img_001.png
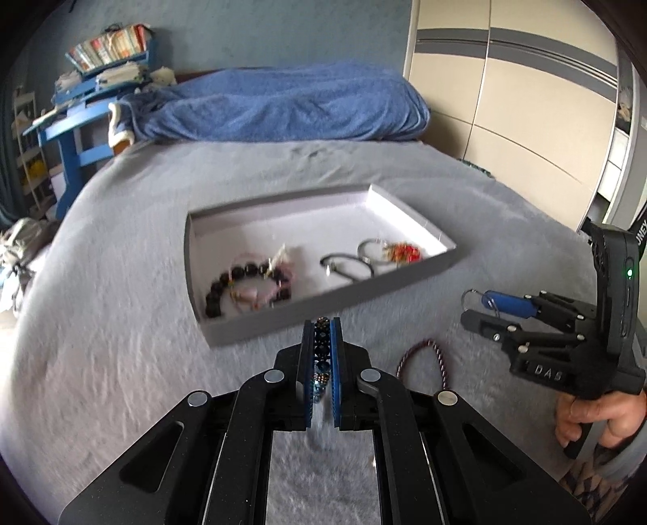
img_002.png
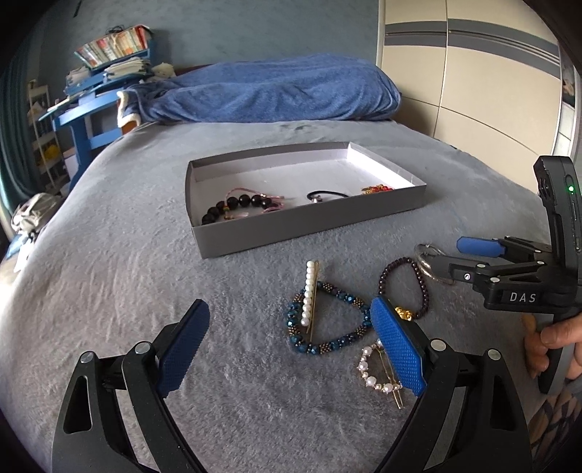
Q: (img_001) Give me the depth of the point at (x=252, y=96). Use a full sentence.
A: The depth of the point at (x=252, y=96) is 818 mm.
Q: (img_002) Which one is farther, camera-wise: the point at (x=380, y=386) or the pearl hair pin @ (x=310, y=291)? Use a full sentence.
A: Measured from the camera, the farther of the point at (x=380, y=386) and the pearl hair pin @ (x=310, y=291) is the pearl hair pin @ (x=310, y=291).
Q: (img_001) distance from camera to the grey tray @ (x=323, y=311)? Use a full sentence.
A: The estimated depth of the grey tray @ (x=323, y=311) from the camera is 219 mm.
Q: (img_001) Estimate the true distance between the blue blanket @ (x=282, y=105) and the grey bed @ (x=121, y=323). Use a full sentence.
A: Going straight from the blue blanket @ (x=282, y=105) to the grey bed @ (x=121, y=323) covers 939 mm.
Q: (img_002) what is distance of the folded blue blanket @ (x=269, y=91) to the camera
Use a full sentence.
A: The z-distance from the camera to the folded blue blanket @ (x=269, y=91) is 841 mm.
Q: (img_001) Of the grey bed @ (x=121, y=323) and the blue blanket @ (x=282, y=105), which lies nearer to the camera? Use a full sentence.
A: Of the grey bed @ (x=121, y=323) and the blue blanket @ (x=282, y=105), the lower depth value goes to the grey bed.
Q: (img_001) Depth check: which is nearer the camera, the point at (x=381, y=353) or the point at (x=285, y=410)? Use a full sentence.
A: Of the point at (x=381, y=353) and the point at (x=285, y=410), the shallower in depth is the point at (x=285, y=410).
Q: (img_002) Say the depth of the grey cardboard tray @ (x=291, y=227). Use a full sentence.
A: The camera is separated from the grey cardboard tray @ (x=291, y=227) by 207 mm.
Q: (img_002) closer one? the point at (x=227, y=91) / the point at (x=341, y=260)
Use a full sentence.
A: Of the two, the point at (x=227, y=91) and the point at (x=341, y=260), the one nearest the camera is the point at (x=341, y=260).
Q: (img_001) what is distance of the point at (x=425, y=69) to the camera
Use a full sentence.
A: Seen from the camera, the point at (x=425, y=69) lies at a depth of 1378 mm.
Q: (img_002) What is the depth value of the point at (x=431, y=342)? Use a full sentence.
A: Measured from the camera, the point at (x=431, y=342) is 66 mm away.
